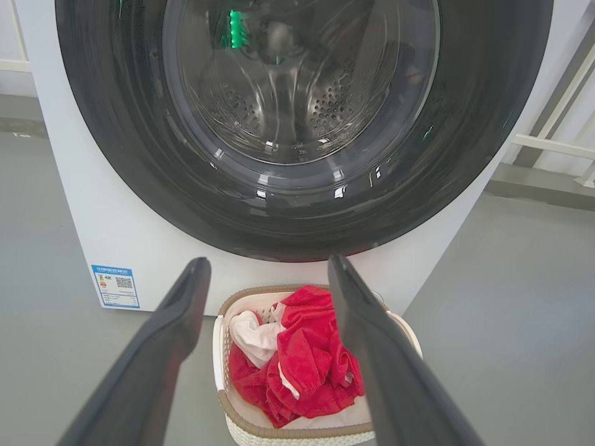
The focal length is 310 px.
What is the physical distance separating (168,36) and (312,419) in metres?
0.53

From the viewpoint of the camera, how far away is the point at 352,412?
45.4 cm

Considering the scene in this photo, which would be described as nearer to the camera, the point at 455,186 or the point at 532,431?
the point at 455,186

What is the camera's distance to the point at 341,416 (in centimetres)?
44.8

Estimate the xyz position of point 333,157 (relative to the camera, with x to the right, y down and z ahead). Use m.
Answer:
(0.051, -0.096, 0.450)

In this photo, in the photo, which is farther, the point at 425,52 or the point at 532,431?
the point at 532,431

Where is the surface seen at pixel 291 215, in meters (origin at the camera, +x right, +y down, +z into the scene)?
(-0.010, -0.011, 0.436)

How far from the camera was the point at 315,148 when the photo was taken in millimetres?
445

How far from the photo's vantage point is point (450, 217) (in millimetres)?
458

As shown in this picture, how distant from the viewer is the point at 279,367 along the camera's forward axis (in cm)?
43.6

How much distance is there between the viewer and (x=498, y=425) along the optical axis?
554 mm

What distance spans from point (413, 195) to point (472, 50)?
0.17 m

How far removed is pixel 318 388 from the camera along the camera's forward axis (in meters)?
0.43

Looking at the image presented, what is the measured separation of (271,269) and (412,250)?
23.1 centimetres

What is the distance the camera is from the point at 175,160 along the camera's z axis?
38.0 centimetres

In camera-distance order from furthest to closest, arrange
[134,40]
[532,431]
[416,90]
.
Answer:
[532,431] → [416,90] → [134,40]

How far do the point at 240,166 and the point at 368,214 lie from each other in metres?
0.19

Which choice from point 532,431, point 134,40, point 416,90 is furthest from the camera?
point 532,431

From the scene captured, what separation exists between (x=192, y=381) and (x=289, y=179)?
0.36m

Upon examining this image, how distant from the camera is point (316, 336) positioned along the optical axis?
468 millimetres

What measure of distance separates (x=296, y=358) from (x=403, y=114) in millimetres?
362

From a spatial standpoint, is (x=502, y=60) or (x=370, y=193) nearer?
(x=502, y=60)

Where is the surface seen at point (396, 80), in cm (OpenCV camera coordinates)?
(12.3, -17.9, 38.5)
